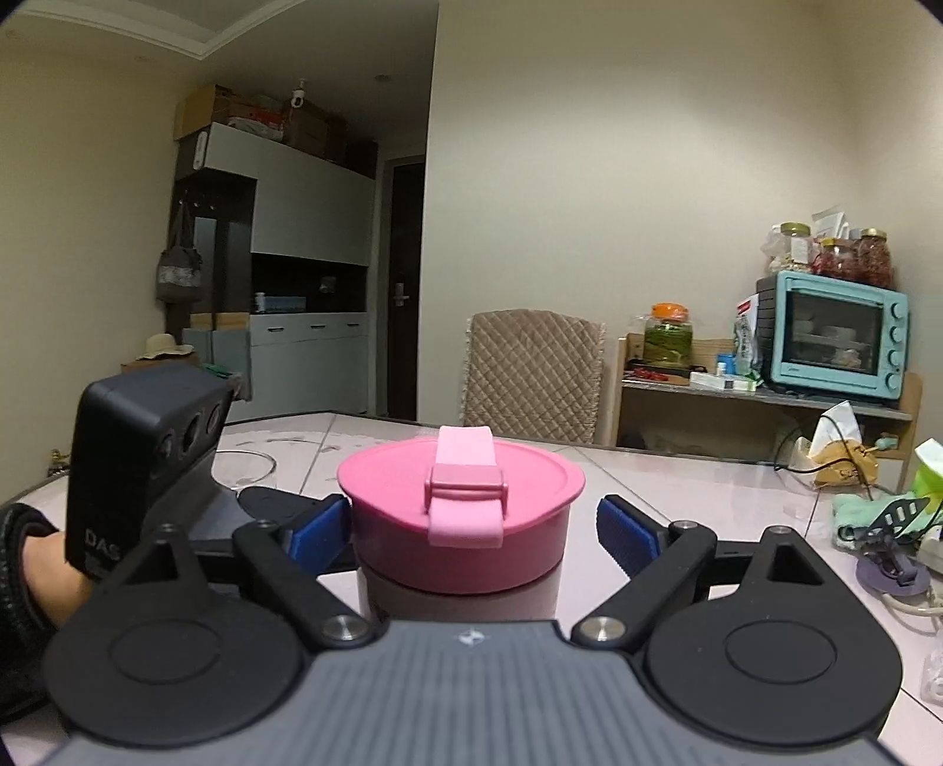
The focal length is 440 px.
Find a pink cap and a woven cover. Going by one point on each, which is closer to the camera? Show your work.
Pink cap: at (460, 511), depth ≈ 11.3 cm
Woven cover: at (531, 365), depth ≈ 130.0 cm
Compare the depths: 11.3 < 130.0
Closer: pink cap
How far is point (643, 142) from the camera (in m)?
1.192
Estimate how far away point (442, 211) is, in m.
1.498
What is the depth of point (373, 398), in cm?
334.6
